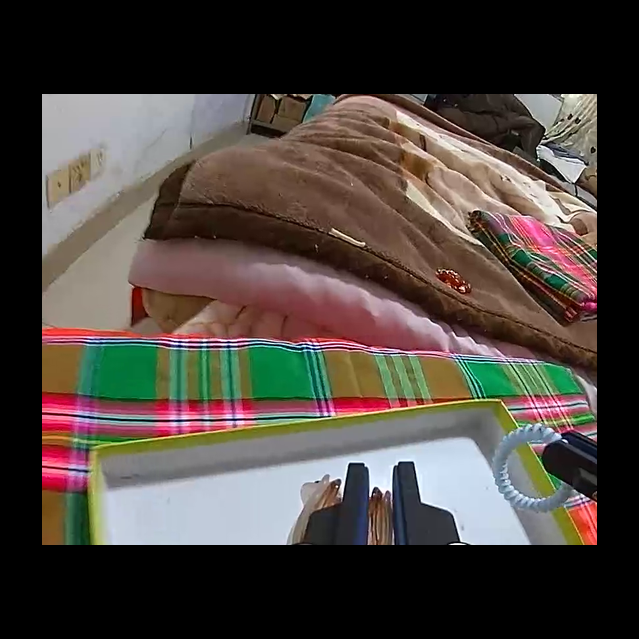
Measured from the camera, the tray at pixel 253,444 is 22.2cm away.
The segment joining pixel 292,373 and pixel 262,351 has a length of 2.8cm.
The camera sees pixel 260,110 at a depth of 202.3cm.
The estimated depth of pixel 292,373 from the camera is 29.0cm.
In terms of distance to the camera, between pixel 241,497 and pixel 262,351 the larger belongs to pixel 262,351.
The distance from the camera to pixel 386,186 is 58.5cm.
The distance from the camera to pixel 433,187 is 76.4cm.
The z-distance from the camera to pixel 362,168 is 58.8cm.
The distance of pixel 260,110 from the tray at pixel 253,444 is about 220.3cm.
